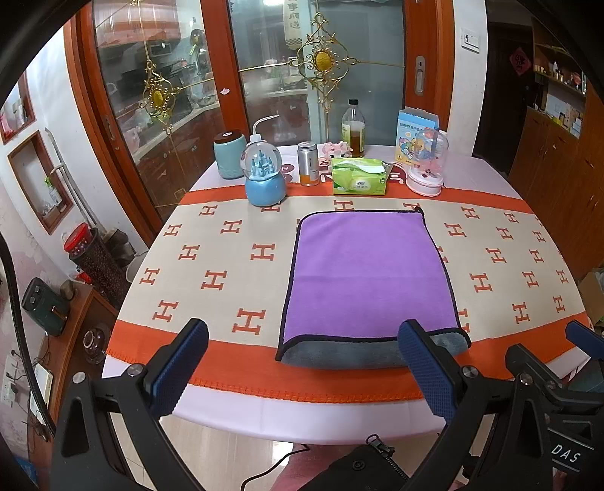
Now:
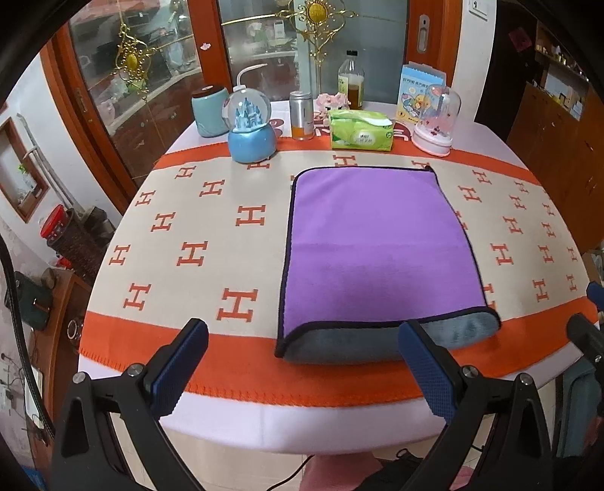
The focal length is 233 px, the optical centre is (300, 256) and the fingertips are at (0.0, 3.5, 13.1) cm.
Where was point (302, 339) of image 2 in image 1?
[296, 347]
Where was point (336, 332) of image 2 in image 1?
[325, 343]
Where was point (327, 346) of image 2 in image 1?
[317, 354]
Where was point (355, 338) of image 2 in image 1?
[340, 349]
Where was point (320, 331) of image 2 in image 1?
[311, 342]
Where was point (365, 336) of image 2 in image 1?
[349, 348]
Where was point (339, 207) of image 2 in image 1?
[337, 247]
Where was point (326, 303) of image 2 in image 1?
[319, 322]
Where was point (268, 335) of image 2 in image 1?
[271, 345]
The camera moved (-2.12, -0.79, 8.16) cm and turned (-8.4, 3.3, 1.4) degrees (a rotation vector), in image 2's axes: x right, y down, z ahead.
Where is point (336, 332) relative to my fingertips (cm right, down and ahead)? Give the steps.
Match in image 1: (325, 343)
Lens distortion: too large to triangulate
Depth by eye ~ 24.1 cm
Right of the camera ~ 4.0 cm
Down from the camera ~ 8.2 cm
From the fingertips = (right, down, depth) - fingertips = (4.0, 8.2, 24.1) - (0.0, 3.5, 13.1) = (4.0, 4.7, 11.0) cm
Would the fingertips close on that exact spot? no
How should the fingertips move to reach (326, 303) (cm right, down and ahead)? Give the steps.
Match in image 1: (319, 322)
Lens distortion: small
With the camera's turn undone = (319, 322) rotated by (8.4, -3.3, -1.4) degrees = (306, 286)
Shift in x = 306 - 326 = -20 px
Pixels from centre = 306 - 300 = 6 px
Depth = (focal length * move right - pixels from centre * move ahead) / shift = (233 * (-2.12) - 6 * 8.16) / (-20) = (-493.96 - 48.96) / (-20) = -542.92 / (-20) = 27.1 cm
Right of the camera ~ 3.1 cm
Down from the camera ~ 5.6 cm
From the fingertips = (right, down, depth) - fingertips = (3.1, 5.6, 27.1) - (0.0, 3.5, 13.1) = (3.1, 2.1, 14.0) cm
Would the fingertips close on that exact spot? no
